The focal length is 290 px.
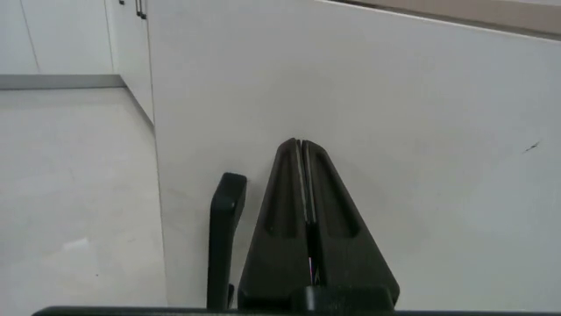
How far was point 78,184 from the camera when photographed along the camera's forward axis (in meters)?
1.179

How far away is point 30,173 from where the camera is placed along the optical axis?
120.0 centimetres

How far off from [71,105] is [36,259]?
50.66 inches

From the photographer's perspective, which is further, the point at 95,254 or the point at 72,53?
the point at 72,53

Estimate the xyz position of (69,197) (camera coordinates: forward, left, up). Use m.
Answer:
(1.110, 0.814, -0.146)

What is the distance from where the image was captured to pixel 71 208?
1060 mm

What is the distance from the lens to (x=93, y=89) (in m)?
2.148

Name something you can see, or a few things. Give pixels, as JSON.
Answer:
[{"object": "handle", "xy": [223, 230]}]

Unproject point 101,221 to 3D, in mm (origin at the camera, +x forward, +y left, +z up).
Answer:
(1025, 638, -223)

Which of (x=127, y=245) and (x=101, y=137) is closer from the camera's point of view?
(x=127, y=245)

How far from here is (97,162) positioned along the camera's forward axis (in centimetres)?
133.9

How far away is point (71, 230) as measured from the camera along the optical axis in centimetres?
96.9

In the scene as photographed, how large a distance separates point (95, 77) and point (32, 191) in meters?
1.273

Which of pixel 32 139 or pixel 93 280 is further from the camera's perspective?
pixel 32 139

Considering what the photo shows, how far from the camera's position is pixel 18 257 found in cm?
85.6

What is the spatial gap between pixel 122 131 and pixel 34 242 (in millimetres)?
861

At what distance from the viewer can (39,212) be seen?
102.1 centimetres

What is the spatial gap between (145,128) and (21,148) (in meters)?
0.568
